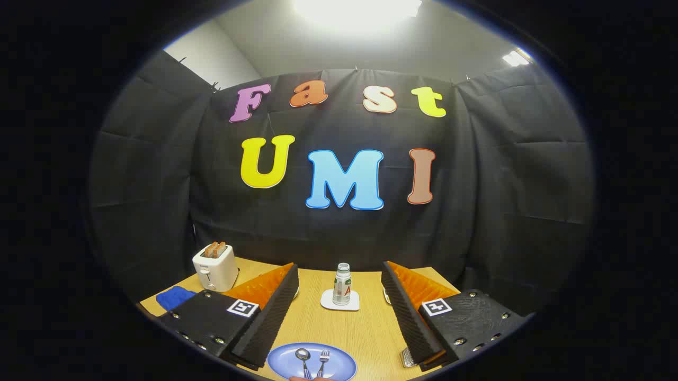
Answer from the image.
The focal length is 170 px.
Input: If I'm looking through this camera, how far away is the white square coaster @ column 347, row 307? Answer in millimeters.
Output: About 480 millimeters
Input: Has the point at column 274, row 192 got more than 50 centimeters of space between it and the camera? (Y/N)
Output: Y
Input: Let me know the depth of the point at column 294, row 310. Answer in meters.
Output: About 0.439 meters
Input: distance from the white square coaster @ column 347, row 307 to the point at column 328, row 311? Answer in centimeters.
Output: About 6.8 centimeters
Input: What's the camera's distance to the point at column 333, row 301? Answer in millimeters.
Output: About 507 millimeters
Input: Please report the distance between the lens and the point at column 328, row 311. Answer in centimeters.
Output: About 45.8 centimeters
